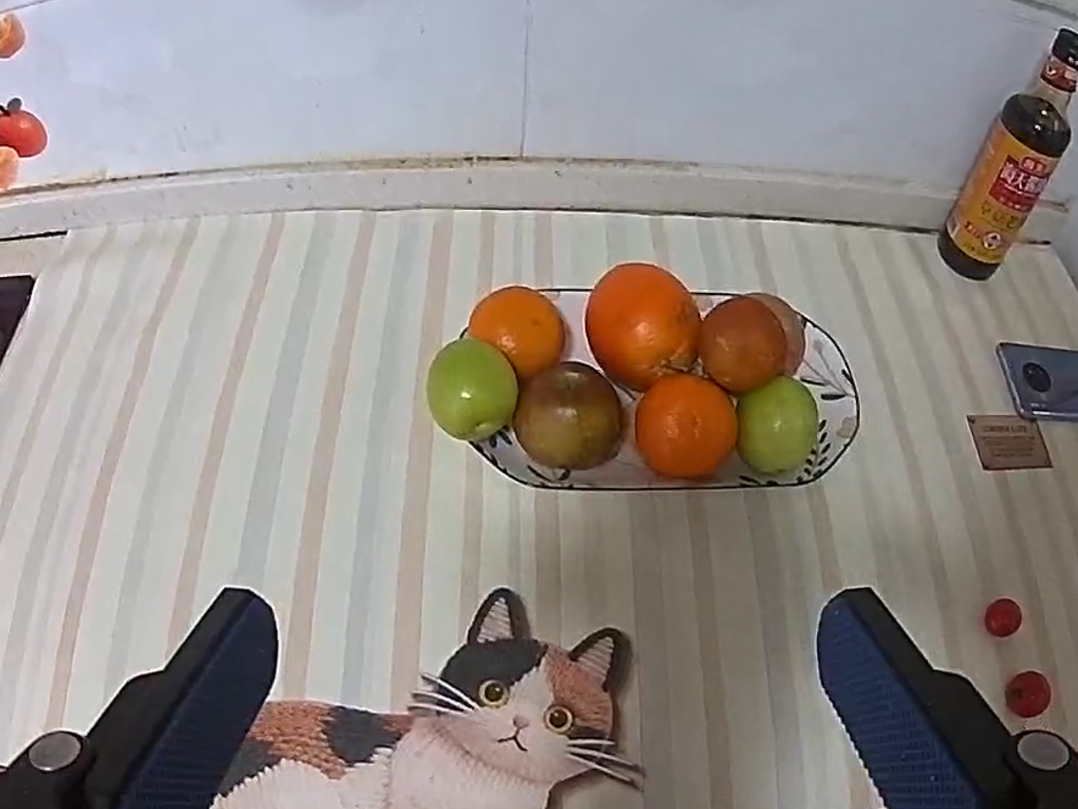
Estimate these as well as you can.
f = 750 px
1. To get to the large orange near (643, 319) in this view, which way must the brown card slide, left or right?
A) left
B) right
A) left
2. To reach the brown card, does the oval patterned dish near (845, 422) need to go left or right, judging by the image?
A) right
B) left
A) right
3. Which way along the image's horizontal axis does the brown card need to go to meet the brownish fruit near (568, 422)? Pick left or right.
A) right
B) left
B) left
